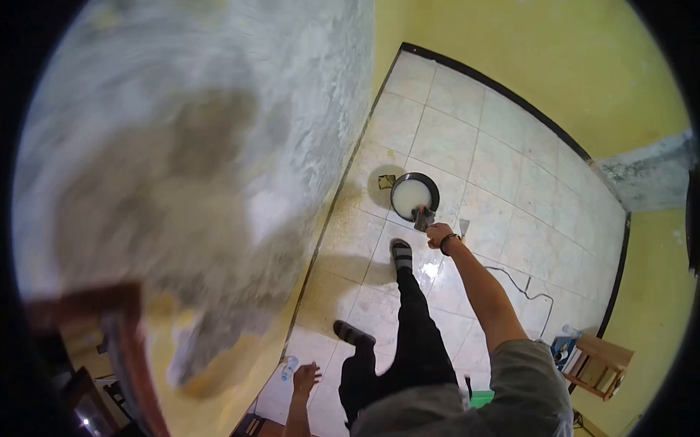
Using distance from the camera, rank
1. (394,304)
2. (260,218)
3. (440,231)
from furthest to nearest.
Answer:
1. (394,304)
2. (440,231)
3. (260,218)

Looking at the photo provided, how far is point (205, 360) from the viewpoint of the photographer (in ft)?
1.086

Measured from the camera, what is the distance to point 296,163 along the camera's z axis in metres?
0.529

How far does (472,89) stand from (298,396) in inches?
72.38

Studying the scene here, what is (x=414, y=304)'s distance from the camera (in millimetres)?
760

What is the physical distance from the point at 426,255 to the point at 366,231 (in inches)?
14.60

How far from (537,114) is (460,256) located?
1574 mm

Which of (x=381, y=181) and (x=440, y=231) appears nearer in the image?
(x=440, y=231)

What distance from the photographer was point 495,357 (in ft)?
0.771

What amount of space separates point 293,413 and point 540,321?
5.717 feet

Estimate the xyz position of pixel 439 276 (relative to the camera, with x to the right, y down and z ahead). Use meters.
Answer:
(0.524, 0.341, 1.220)

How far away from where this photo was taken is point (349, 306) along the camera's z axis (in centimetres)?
123.2

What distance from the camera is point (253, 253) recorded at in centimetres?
46.4

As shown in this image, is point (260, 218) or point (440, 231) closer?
point (260, 218)

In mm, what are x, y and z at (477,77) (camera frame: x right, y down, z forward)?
(893, -1009, 1176)

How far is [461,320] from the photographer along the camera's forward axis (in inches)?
44.93

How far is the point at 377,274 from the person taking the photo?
1238 millimetres

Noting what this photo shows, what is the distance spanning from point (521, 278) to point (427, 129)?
3.794ft

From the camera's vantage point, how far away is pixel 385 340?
1223 millimetres

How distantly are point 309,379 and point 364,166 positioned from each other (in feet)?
3.592

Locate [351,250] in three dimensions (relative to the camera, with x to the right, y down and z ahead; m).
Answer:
(0.010, 0.176, 1.248)

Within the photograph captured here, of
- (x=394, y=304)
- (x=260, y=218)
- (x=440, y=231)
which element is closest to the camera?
(x=260, y=218)

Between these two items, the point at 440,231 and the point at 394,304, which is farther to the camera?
the point at 394,304
